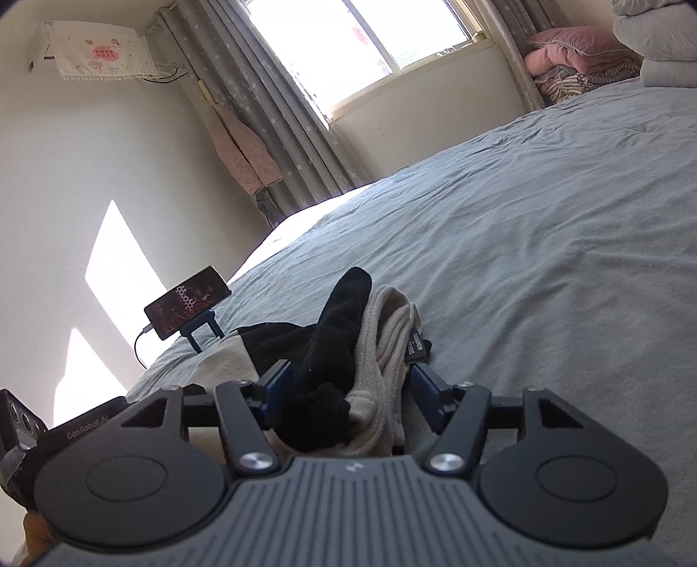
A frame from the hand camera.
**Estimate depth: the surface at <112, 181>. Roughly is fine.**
roughly 122 cm

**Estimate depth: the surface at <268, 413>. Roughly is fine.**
roughly 9 cm

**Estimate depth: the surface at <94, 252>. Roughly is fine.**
roughly 106 cm

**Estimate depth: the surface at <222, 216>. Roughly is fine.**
roughly 198 cm

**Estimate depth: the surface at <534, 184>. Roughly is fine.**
roughly 38 cm

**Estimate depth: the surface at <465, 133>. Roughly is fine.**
roughly 188 cm

